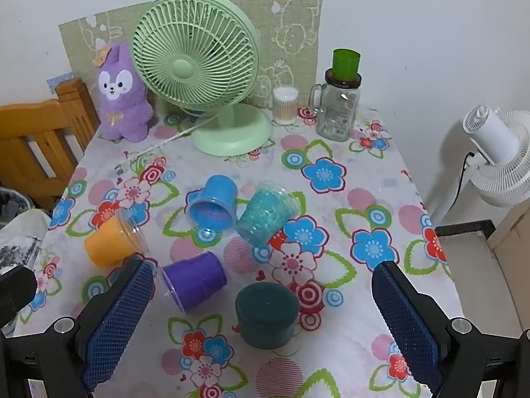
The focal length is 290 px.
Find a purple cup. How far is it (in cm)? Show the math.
Location: (195, 280)
Edge pixels: (185, 258), (207, 299)
Span in pixels = sqrt((207 - 185)^2 + (299 - 258)^2) = 47 px
Real span: about 5.9 cm
Distance = focal length * real span / span in pixels = 290 * 5.9 / 47 = 36.4 cm
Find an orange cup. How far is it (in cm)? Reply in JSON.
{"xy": [111, 239], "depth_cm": 38.3}
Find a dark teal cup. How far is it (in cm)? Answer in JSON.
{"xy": [267, 314], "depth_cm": 26.5}
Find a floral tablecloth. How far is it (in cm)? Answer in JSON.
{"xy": [326, 382], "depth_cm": 29.7}
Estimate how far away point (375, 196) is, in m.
0.503
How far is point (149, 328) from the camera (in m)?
0.348
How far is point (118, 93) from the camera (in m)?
0.555
